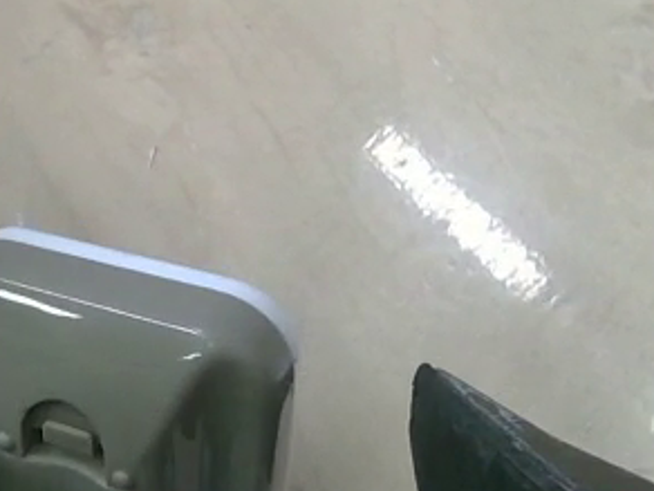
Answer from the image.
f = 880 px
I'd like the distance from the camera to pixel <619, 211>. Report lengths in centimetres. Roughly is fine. 32 centimetres
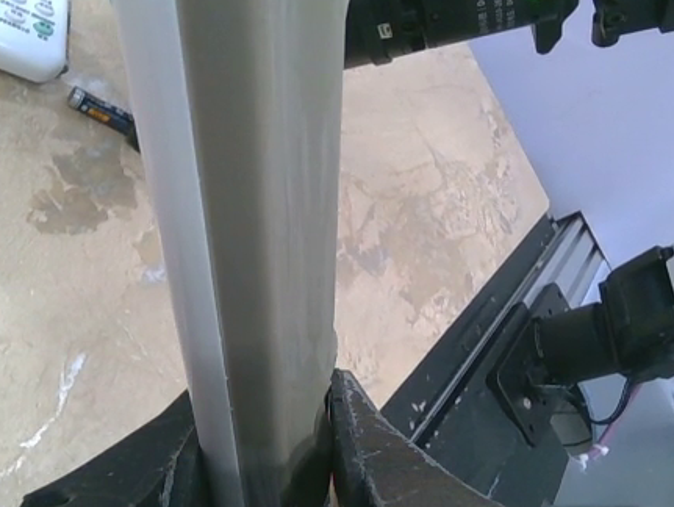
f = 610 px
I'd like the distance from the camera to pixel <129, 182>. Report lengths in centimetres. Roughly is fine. 31 centimetres
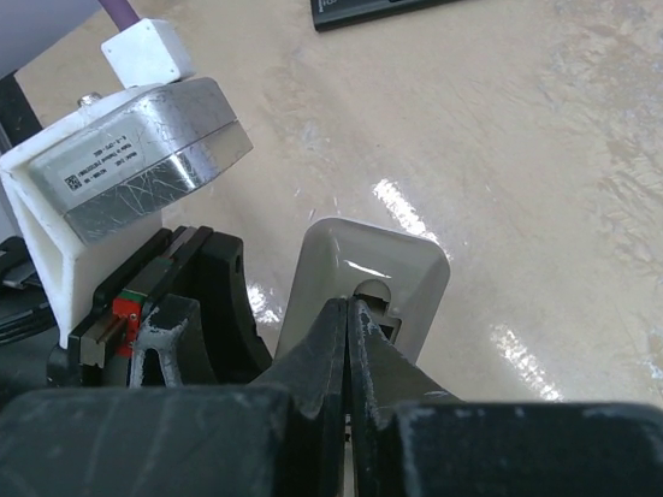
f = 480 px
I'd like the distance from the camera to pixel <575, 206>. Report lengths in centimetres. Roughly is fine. 30 centimetres
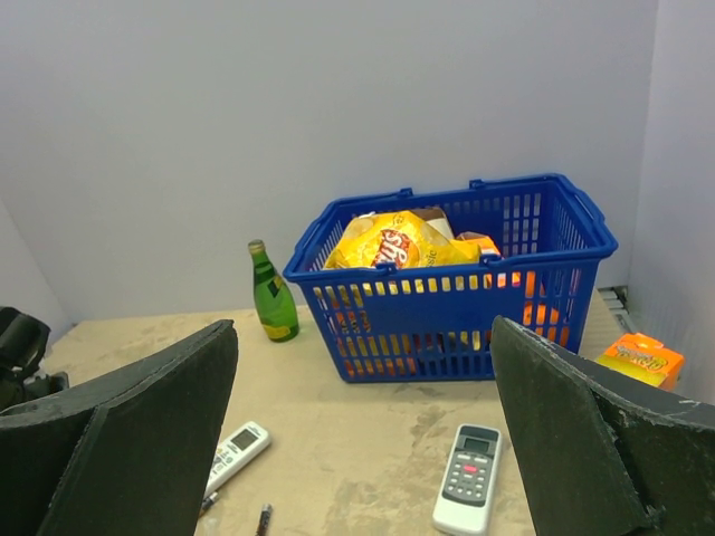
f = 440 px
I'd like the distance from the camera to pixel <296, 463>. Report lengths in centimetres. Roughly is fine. 55 centimetres
